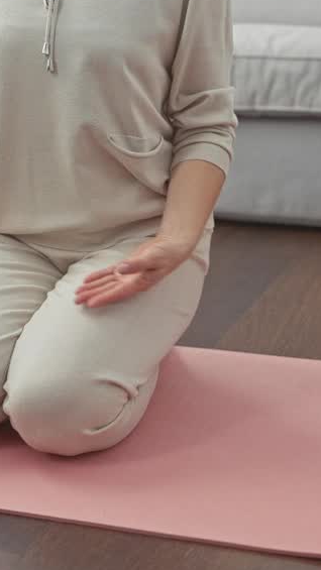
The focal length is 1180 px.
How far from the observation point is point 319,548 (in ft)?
4.29

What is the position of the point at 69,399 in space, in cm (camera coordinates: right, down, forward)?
(-11, 14, 144)

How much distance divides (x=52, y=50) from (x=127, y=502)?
23.0 inches

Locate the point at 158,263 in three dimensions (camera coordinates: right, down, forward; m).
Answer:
(0.00, -0.03, 1.50)

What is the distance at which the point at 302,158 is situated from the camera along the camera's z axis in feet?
9.02

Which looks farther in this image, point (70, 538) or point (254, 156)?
point (254, 156)

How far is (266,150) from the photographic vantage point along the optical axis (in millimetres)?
2769

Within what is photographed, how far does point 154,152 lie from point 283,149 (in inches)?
48.1

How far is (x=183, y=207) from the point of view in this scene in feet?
5.08

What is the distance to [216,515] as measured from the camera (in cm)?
138

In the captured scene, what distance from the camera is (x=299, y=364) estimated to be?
1.87m

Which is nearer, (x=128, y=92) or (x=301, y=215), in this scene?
(x=128, y=92)

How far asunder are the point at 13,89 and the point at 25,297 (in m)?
0.28

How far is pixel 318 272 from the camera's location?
2.44 m

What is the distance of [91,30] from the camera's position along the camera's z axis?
4.99 ft

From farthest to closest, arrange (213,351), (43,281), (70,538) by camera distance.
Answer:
(213,351) > (43,281) > (70,538)

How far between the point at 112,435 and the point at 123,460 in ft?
0.11

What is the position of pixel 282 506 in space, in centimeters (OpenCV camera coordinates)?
(14, 25, 140)

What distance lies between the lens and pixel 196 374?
71.2 inches

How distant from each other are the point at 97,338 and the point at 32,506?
225mm

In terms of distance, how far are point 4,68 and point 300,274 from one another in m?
1.04

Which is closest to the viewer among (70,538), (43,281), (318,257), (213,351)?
(70,538)

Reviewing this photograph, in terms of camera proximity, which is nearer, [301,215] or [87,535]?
[87,535]
